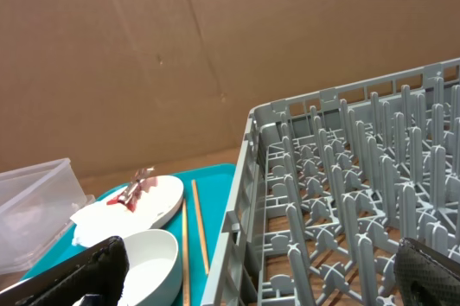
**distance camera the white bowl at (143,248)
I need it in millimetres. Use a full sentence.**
The camera sees the white bowl at (143,248) at a depth of 362 mm.

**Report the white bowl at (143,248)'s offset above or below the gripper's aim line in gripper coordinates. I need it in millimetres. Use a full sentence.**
The up/down move of the end effector in its own frame that lines it up with the white bowl at (143,248) is 197 mm down.

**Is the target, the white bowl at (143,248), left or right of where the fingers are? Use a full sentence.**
The white bowl at (143,248) is positioned to the gripper's left.

